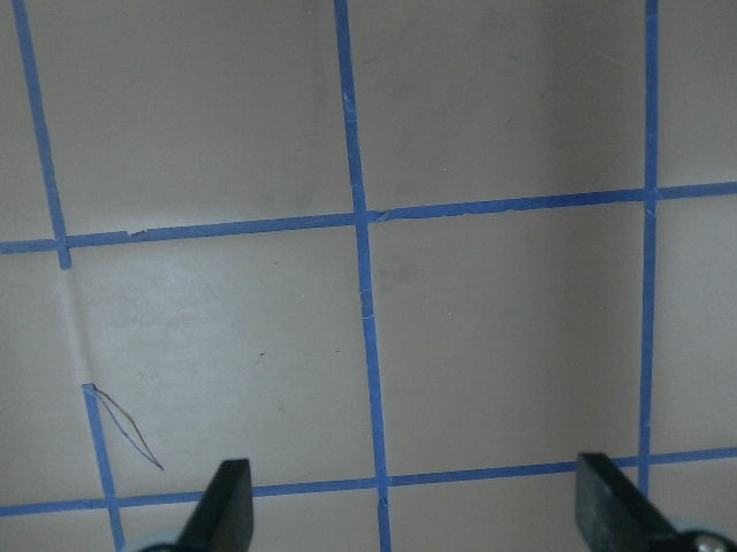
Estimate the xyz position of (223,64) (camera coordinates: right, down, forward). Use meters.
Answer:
(-0.113, -0.163, 0.412)

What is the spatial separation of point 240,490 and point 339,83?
13.75 inches

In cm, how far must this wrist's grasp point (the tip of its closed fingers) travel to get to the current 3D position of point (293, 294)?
30.2

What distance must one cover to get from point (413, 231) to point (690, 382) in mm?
280

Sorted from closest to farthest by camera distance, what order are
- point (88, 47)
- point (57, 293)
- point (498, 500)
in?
point (88, 47)
point (57, 293)
point (498, 500)

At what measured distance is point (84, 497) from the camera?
483mm

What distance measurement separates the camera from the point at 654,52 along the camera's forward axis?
0.416 m

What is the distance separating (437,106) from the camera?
0.421 m

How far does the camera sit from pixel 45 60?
410 mm

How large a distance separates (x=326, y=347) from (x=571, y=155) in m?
0.256

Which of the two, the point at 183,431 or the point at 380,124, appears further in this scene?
the point at 183,431

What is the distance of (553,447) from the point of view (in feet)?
1.577

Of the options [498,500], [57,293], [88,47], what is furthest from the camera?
[498,500]

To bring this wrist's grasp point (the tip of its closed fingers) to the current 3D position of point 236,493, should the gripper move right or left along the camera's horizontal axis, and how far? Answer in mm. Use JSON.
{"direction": "left", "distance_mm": 44}

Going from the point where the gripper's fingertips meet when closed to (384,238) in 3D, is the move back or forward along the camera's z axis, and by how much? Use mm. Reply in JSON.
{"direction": "forward", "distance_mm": 281}

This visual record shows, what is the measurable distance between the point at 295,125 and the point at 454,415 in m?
0.281

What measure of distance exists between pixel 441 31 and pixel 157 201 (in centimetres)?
26.1

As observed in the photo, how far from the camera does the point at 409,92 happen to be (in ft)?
1.374

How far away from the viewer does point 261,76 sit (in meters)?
0.415

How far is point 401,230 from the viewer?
44.0 centimetres

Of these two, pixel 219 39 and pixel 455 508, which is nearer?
pixel 219 39

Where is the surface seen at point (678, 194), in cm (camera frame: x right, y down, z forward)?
(25.2, -6.7, 43.8)

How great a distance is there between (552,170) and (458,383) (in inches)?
7.68

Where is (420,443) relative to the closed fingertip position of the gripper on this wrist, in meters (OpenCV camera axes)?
(0.033, 0.092, 0.318)

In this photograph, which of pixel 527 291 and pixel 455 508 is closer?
pixel 527 291

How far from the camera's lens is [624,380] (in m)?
0.469

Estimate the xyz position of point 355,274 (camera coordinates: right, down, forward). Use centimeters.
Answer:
(-1.3, -0.2, 44.7)
